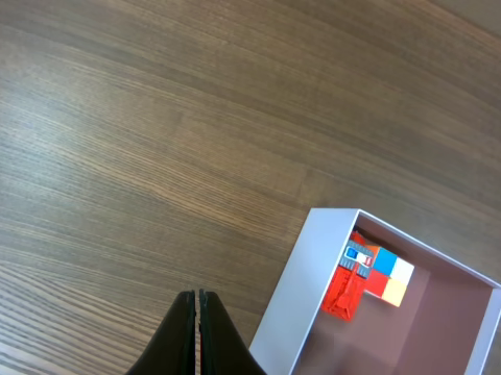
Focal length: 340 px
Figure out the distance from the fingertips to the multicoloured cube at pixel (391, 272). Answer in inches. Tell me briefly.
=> Right now, the multicoloured cube at pixel (391, 272) is 13 in from the gripper tips.
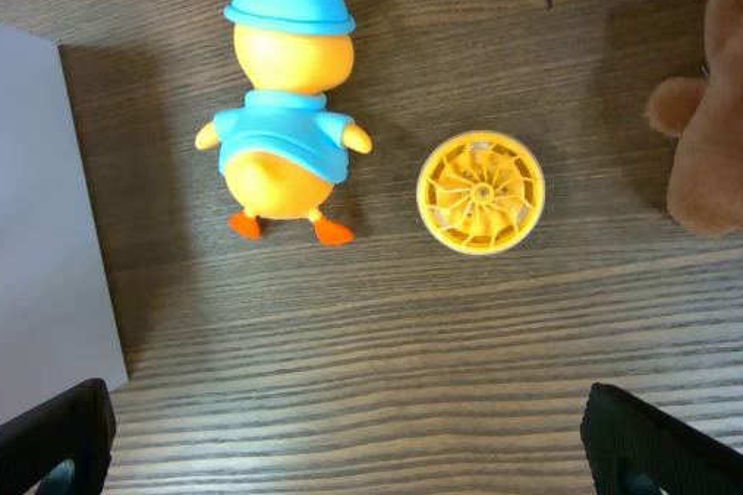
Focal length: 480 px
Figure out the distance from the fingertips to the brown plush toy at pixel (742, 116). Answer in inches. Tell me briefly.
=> Right now, the brown plush toy at pixel (742, 116) is 6 in from the gripper tips.
